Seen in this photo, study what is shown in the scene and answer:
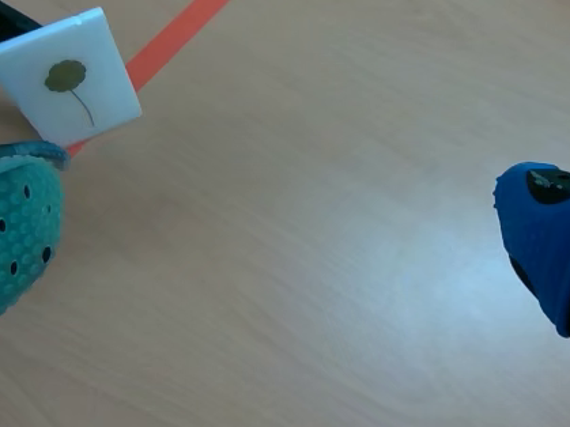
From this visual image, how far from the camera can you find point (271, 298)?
0.29 meters

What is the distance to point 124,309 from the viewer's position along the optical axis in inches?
11.36

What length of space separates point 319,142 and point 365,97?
48 mm

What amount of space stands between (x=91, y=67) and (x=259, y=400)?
18.5 centimetres

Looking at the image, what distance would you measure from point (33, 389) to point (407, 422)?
0.601ft

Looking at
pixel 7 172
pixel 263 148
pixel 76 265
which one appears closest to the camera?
pixel 7 172

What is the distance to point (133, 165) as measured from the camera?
322 millimetres

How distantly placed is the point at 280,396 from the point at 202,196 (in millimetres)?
119

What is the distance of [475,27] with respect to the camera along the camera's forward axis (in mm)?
375

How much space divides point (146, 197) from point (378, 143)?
145 mm

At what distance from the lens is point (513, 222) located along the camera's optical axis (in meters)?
0.10

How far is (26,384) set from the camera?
27.3cm

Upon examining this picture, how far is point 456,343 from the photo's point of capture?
0.29 m

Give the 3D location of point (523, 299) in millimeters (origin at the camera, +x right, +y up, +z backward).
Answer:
(135, -49, -295)

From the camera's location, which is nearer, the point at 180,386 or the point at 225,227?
the point at 180,386

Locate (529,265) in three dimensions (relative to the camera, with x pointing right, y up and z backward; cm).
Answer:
(4.6, -1.0, -9.9)

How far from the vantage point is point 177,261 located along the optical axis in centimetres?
30.0

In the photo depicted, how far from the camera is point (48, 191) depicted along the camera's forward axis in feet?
0.35

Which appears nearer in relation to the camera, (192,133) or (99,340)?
(99,340)

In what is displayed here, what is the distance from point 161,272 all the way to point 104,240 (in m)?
0.04

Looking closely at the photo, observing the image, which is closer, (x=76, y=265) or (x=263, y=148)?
(x=76, y=265)

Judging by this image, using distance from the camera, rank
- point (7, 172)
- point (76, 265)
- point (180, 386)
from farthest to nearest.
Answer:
point (76, 265)
point (180, 386)
point (7, 172)

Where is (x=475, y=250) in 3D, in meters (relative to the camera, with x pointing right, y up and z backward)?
(0.112, -0.022, -0.307)
